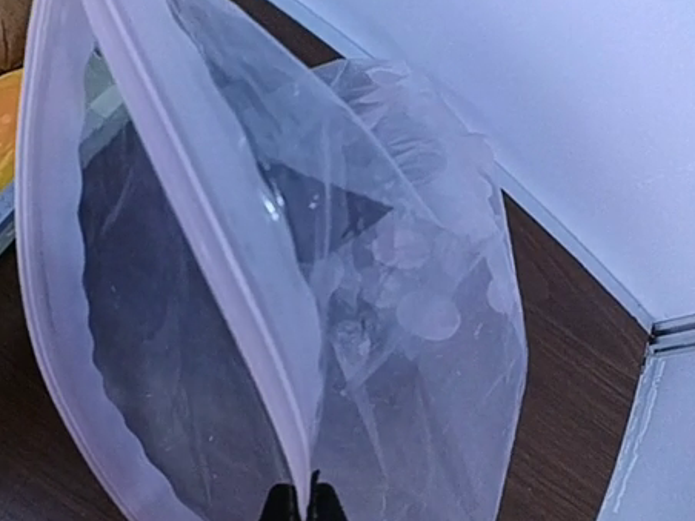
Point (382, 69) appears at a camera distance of 41.5 cm.
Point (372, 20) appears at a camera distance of 39.8 cm.
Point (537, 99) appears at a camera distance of 38.9 cm.
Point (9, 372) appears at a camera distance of 24.5 cm.
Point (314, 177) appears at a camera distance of 34.7 cm.
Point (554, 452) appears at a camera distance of 40.4 cm.
